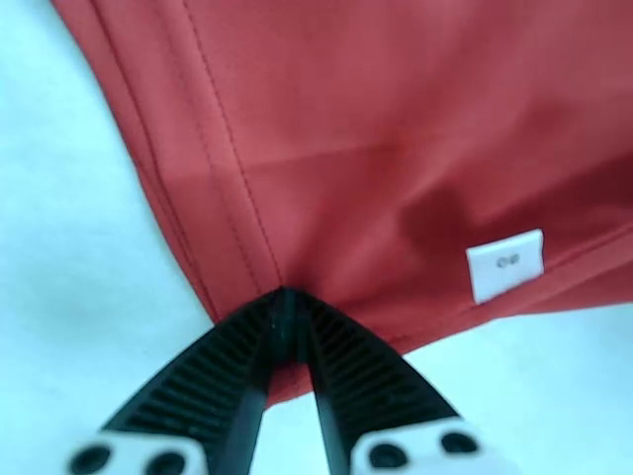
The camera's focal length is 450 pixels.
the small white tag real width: 1.9 cm
